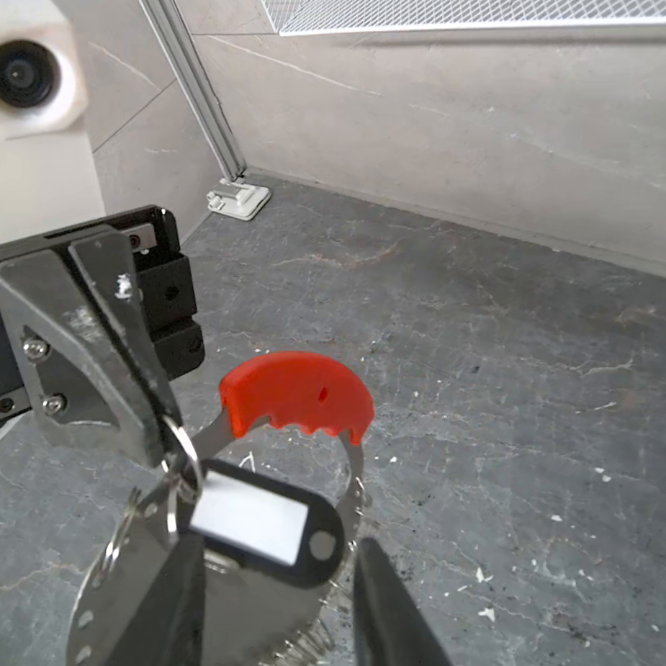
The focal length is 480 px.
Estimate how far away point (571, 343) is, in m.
0.478
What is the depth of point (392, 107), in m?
0.602
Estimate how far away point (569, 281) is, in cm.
51.9
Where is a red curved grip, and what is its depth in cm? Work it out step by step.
Position in the image: (304, 390)
Edges: (295, 424), (299, 351)
Size in pixels = √((299 - 295)² + (424 - 351)²) = 73 px
Physical size ≈ 2.1 cm
Depth = focal length · physical size / size in pixels = 480 · 2.1 / 73 = 13.8 cm
